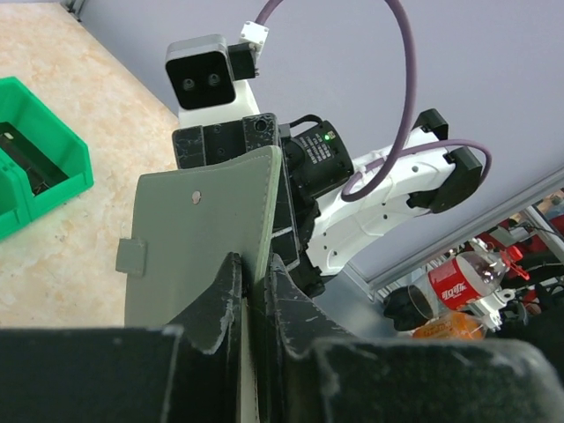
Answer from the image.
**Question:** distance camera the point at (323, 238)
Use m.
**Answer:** About 0.612 metres.

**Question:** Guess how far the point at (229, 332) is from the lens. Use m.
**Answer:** About 0.076 metres.

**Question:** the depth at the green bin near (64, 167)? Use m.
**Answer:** About 0.548 metres.

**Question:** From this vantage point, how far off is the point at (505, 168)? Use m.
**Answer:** About 0.821 metres.

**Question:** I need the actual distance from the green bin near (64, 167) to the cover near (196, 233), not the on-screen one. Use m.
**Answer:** About 0.488 metres.

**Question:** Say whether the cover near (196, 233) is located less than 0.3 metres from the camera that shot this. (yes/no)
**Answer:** Yes.

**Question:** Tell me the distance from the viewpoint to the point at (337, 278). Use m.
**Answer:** About 0.944 metres.

